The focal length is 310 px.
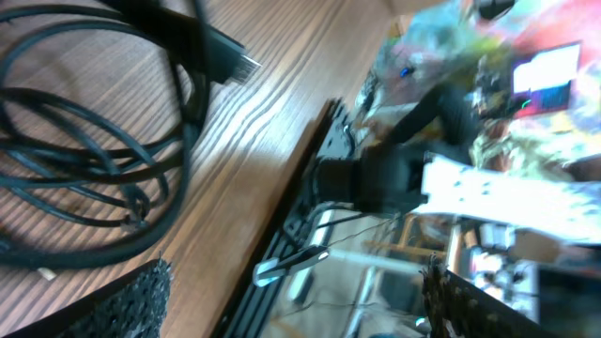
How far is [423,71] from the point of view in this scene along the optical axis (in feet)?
7.476

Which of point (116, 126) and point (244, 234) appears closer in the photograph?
point (116, 126)

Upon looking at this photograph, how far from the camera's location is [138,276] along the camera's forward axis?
0.078m

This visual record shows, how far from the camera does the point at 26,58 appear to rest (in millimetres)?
201

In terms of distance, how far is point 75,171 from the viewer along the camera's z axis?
22.0cm

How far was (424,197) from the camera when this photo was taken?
340 mm

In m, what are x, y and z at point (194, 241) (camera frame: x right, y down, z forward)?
(-0.108, 0.073, 0.309)

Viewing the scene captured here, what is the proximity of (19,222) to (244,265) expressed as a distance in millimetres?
218

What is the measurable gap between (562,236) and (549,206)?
0.034 meters

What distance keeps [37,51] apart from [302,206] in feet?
0.991

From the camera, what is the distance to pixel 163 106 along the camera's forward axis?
278 mm

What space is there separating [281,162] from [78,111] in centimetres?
23.6

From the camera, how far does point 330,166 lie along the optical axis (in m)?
0.411

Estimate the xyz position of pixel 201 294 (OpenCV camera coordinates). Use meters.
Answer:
(-0.104, 0.130, 0.317)

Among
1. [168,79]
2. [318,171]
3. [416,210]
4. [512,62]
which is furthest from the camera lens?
[512,62]

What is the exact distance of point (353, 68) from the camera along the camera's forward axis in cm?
57.0

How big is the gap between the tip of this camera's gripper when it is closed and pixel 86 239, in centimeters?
21.3

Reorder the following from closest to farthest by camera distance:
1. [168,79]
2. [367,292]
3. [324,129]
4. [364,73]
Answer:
1. [168,79]
2. [324,129]
3. [364,73]
4. [367,292]

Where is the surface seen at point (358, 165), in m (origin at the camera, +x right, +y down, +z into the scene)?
(0.073, -0.005, 0.389)

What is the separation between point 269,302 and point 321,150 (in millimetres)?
215

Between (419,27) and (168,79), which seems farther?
(419,27)

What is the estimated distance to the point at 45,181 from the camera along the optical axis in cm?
21.0

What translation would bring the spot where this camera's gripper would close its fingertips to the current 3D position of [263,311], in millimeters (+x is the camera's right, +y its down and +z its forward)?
(-44, 135, 268)

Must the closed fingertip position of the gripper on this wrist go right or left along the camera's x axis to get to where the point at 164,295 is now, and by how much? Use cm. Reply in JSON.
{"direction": "left", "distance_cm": 4.1}

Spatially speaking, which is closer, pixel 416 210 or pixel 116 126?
pixel 116 126

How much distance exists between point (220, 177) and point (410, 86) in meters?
2.296

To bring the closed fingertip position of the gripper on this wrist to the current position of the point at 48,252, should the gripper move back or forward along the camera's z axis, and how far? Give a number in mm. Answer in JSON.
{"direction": "forward", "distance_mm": 117}
